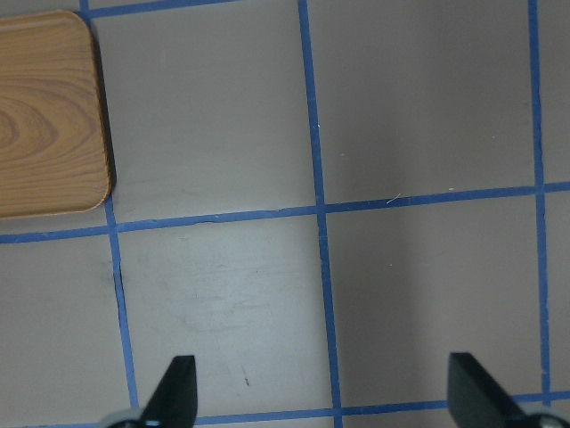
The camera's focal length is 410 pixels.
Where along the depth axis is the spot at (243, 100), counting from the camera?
About 45.7 centimetres.
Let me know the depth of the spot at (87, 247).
About 48.0 centimetres.
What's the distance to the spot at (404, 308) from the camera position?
About 47.0 centimetres.
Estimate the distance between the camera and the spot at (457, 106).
About 44.8 centimetres.
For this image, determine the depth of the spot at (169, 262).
About 47.7 centimetres.
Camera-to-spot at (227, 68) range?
About 45.5 centimetres.
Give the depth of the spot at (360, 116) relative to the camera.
About 45.3 centimetres.
